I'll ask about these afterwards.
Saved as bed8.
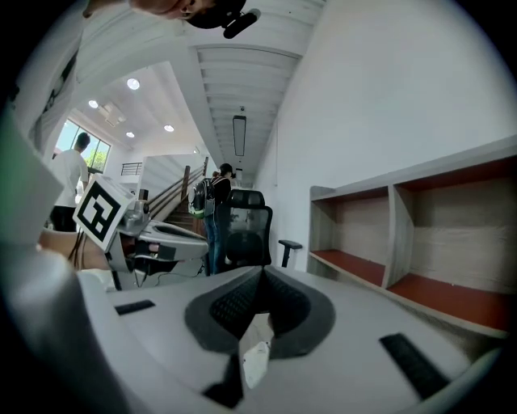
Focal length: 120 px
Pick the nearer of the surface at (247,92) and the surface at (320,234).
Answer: surface at (320,234)
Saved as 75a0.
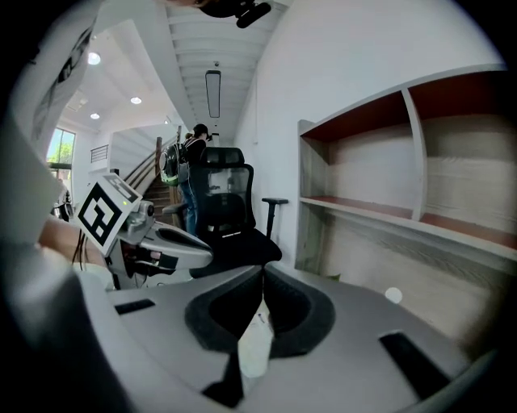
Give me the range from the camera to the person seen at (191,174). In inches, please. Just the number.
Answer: 33
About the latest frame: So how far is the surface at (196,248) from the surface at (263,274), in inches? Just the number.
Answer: 5
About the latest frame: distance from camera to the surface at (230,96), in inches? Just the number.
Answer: 72
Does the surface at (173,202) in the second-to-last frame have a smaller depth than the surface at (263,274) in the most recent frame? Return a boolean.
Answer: false
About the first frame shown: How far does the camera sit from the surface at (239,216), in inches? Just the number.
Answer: 44
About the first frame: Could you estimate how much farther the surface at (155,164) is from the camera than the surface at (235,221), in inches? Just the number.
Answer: 58
